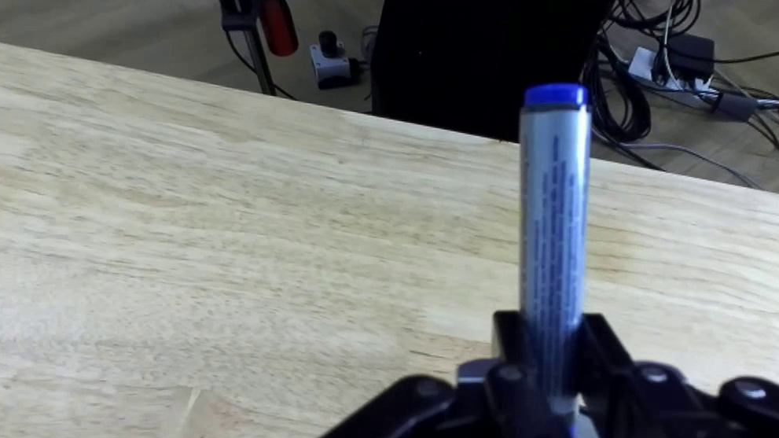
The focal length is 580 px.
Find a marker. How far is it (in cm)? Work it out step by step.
Pixel: (556, 120)
Edges: (520, 250), (584, 250)
Size in pixels = 584 - 520 = 64 px
True size ≈ 1.7 cm
Depth = focal length × true size / size in pixels = 580 × 1.7 / 64 = 15.4 cm
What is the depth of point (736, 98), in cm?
131.2
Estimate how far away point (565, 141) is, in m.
0.15
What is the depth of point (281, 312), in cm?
30.1
